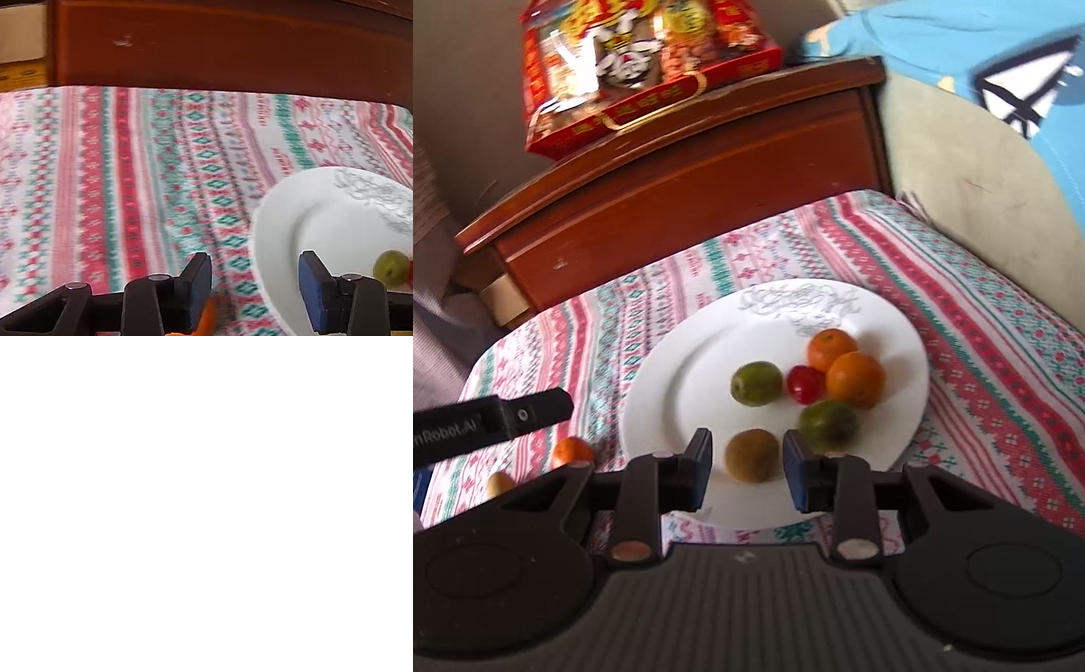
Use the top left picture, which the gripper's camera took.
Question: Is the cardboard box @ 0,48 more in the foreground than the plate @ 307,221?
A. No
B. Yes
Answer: A.

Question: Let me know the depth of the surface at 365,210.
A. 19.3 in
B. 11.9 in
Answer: B.

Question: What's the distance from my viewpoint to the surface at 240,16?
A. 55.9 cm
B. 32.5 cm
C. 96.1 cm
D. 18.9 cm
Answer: B.

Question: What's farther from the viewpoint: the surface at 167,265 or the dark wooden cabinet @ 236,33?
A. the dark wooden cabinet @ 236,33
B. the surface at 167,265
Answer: A.

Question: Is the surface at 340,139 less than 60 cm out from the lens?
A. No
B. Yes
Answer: B.

